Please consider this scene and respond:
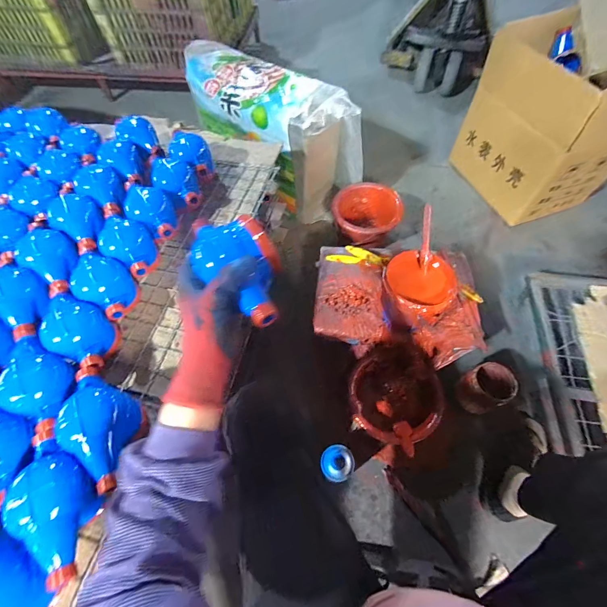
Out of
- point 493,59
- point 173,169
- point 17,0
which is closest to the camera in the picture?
point 173,169

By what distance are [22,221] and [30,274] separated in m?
0.154

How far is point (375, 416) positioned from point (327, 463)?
0.216 meters

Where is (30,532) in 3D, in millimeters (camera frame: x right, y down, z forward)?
(-283, 237, 324)

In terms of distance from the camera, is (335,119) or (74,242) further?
(335,119)

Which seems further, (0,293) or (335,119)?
(335,119)

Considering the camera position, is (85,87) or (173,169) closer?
(173,169)

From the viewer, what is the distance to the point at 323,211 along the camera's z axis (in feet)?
3.666

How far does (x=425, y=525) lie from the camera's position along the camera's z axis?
2.236 feet

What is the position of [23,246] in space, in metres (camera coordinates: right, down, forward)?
(-0.464, -0.094, 0.519)

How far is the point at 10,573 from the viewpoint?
31.6 cm

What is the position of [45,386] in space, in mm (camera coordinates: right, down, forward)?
(-346, 112, 421)

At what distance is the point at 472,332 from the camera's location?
0.702 m

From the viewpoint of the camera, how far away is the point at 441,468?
2.402ft

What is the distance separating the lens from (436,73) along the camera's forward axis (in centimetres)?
132.8

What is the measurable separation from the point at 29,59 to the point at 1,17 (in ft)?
0.547

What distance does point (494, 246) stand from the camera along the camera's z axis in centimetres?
104.6

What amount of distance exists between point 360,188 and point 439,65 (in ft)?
2.611

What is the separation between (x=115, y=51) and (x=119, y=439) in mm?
1787

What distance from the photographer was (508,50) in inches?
32.37

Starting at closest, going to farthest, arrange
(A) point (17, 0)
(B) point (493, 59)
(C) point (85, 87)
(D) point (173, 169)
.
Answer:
(D) point (173, 169), (B) point (493, 59), (A) point (17, 0), (C) point (85, 87)

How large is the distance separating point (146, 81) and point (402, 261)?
1694mm

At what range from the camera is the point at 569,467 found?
20.97 inches
